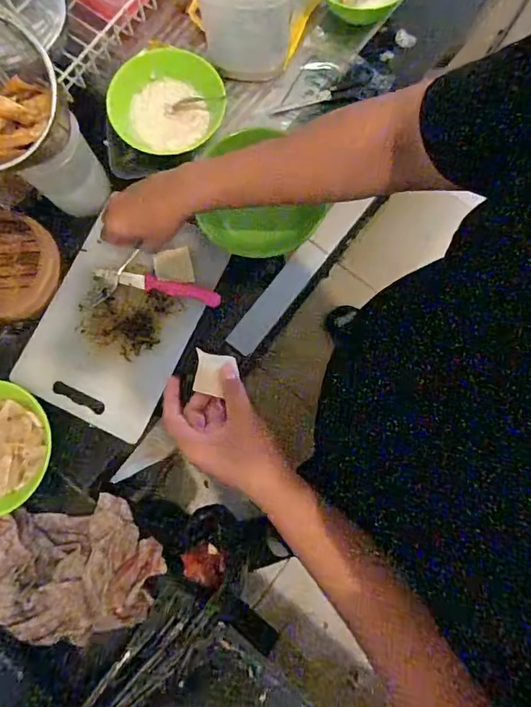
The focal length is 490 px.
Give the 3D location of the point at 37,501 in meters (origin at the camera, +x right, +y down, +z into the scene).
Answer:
(-0.283, 0.179, 0.615)

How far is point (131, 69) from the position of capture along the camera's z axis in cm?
61.2

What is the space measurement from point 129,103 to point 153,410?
422mm

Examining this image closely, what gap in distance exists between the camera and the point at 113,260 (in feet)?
2.098

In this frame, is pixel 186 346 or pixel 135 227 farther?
pixel 186 346

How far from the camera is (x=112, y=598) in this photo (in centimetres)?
58.7

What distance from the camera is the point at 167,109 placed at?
637mm

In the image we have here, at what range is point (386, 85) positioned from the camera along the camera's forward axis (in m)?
0.685

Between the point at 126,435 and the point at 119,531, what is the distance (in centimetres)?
11.0

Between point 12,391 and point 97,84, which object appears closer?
point 12,391

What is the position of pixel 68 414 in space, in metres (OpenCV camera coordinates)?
(-0.254, 0.076, 0.628)

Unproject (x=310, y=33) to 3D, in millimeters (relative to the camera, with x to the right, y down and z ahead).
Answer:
(67, -481, 681)

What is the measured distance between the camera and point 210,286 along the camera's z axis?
0.632 m

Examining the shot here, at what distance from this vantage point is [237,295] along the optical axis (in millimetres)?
603

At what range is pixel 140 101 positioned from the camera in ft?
2.090

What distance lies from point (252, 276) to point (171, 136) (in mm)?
236

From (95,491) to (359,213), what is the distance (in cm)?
46.0

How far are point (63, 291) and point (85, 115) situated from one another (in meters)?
0.266

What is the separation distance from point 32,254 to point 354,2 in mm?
573

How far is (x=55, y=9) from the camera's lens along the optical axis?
0.566 metres
